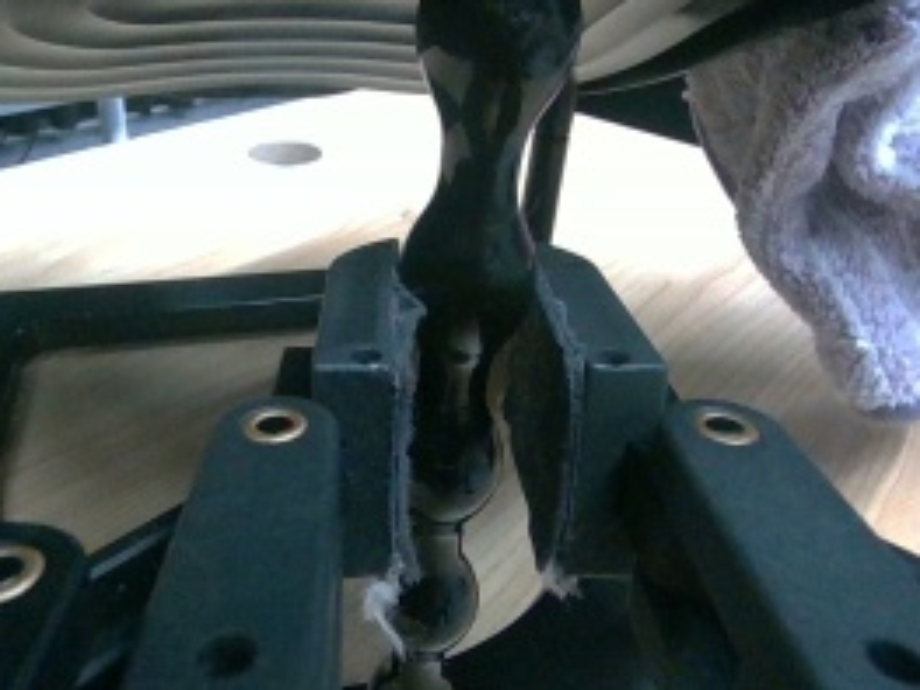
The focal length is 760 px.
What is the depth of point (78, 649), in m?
0.06
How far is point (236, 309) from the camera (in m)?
0.32
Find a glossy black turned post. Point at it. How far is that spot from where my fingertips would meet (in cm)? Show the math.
Where the fingertips would meet: at (449, 335), depth: about 11.4 cm
Glossy black turned post: at (501, 5), depth: about 7.4 cm
Ahead = object depth - fingertip depth = 7.4 - 11.4 = -4.0 cm
Right of the fingertips: about 0.2 cm
Down from the fingertips: about -3.5 cm
Distance = sqrt(ahead^2 + right^2 + down^2) = sqrt((-4.0)^2 + 0.2^2 + (-3.5)^2) = 5.3 cm
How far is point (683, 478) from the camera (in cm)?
6.7
